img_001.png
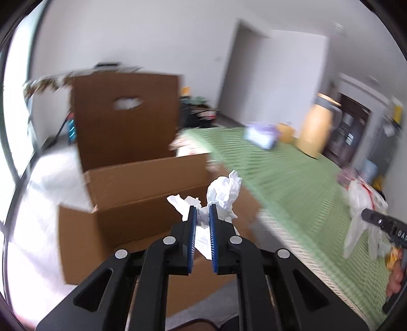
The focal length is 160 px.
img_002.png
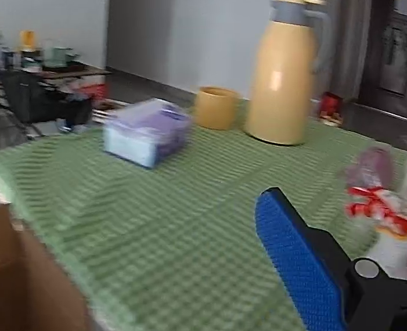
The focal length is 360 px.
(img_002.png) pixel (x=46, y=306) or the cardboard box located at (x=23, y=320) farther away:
The cardboard box located at (x=23, y=320).
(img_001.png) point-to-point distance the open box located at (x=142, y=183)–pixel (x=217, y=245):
277 millimeters.
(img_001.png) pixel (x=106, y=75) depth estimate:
360 millimeters.
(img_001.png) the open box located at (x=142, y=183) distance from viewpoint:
319 millimeters.
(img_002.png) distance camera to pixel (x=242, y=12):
3114 millimeters.
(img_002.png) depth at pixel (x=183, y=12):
3518 millimeters.
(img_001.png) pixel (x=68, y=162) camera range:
1338 millimeters.
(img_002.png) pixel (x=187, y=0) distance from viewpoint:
3441 millimeters.
